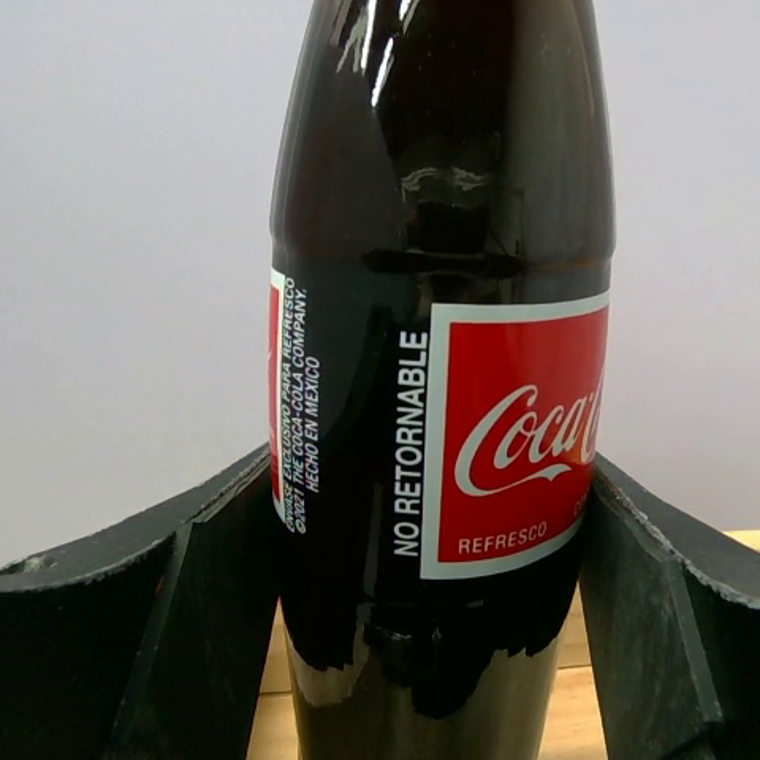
**What about the Coca-Cola bottle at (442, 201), within 5.4 cm of the jaw tips?**
nope

**Which way, and how far, should the hand shift sideways to be centered on the red label at (516, 371)?**
right 1.4 cm

